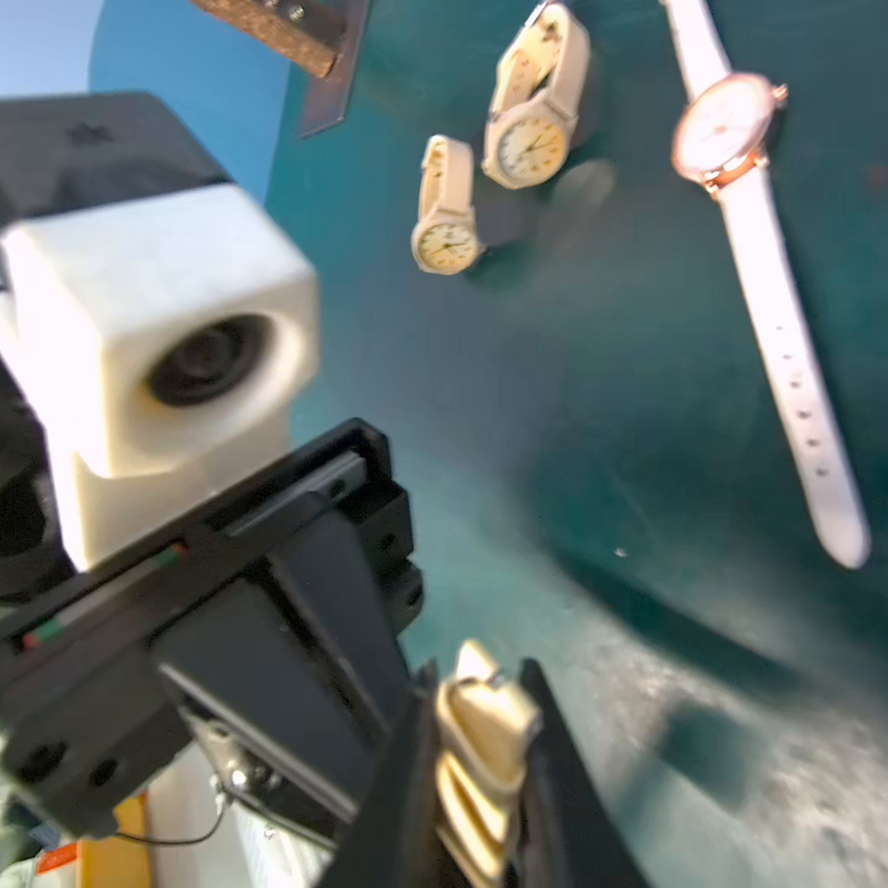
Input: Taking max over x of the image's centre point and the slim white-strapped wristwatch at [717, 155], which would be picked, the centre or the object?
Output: The object
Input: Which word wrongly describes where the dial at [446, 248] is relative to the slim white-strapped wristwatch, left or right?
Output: Right
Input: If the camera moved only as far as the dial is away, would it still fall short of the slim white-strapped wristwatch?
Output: No
